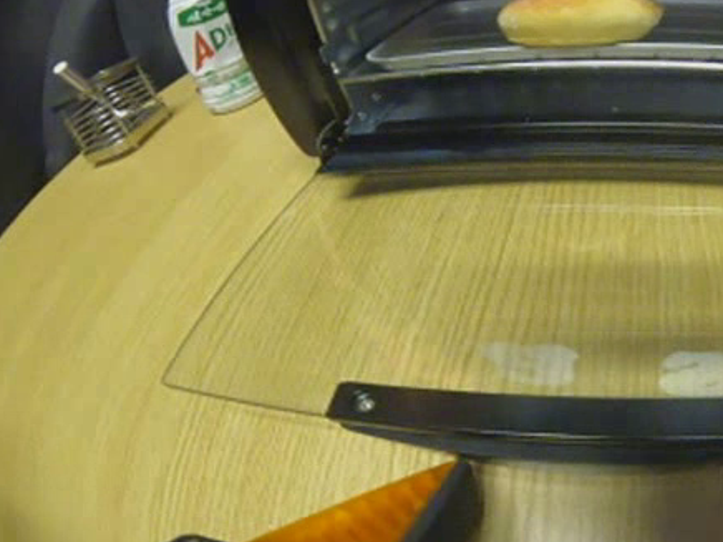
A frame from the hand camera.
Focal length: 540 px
Quick check: how far is the bread roll @ (579, 15) from point (365, 353)?
A. 185 millimetres
B. 92 millimetres
A. 185 millimetres
If you measured from the camera, how much farther would the small bottle @ (211, 42) be than point (223, 191)?
A. 81 millimetres
B. 171 millimetres
A. 81 millimetres
Estimate depth: point (526, 484).
A. 46 millimetres
B. 25 millimetres
C. 87 millimetres
D. 161 millimetres
D. 161 millimetres
camera distance: point (241, 136) less than the toaster oven door @ (601, 290)?
A. Yes
B. No
B. No
Point (703, 130) — depth?
A. 201 millimetres
B. 139 millimetres
A. 201 millimetres
Checking: how far is the bread roll @ (579, 15) from my camera right now?
A. 132 millimetres
B. 195 millimetres
B. 195 millimetres
distance camera point (365, 353)
A. 440 millimetres
B. 313 millimetres
C. 223 millimetres
C. 223 millimetres
